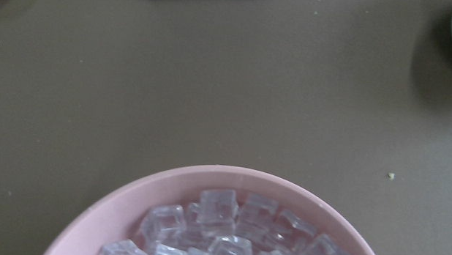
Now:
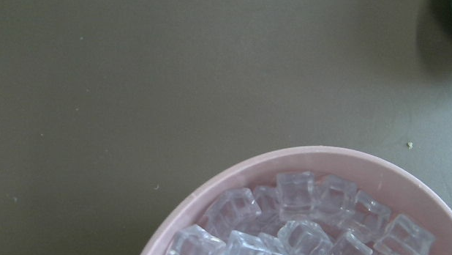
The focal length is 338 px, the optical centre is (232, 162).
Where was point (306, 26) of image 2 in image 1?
[283, 49]
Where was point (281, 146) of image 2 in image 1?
[246, 165]
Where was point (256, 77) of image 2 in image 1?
[227, 97]
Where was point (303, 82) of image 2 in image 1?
[275, 103]
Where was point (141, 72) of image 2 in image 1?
[120, 90]
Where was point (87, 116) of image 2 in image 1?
[69, 128]
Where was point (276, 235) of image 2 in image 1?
[206, 249]
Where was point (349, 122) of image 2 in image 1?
[320, 145]
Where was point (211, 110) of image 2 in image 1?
[180, 127]
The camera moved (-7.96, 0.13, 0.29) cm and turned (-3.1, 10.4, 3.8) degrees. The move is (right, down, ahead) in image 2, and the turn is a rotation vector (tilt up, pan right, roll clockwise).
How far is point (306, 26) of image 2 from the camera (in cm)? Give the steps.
In image 1: (283, 49)
Lens distortion: small
With the camera's turn undone = (283, 49) rotated by (3.1, -10.4, -3.8) degrees = (213, 28)
Shift in x = 213 - 306 = -93 px
Pixels from centre = 213 - 232 = -19 px
Depth = (focal length * move right - pixels from centre * move ahead) / shift = (338 * (-7.96) - (-19) * 0.29) / (-93) = (-2690.48 - (-5.51)) / (-93) = -2684.97 / (-93) = 28.9 cm
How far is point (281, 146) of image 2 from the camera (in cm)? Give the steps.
In image 1: (246, 165)
Lens distortion: small
With the camera's turn undone = (246, 165) rotated by (3.1, -10.4, -3.8) degrees = (184, 148)
Shift in x = 184 - 281 = -97 px
Pixels from centre = 184 - 232 = -48 px
Depth = (focal length * move right - pixels from centre * move ahead) / shift = (338 * (-7.96) - (-48) * 0.29) / (-97) = (-2690.48 - (-13.92)) / (-97) = -2676.56 / (-97) = 27.6 cm
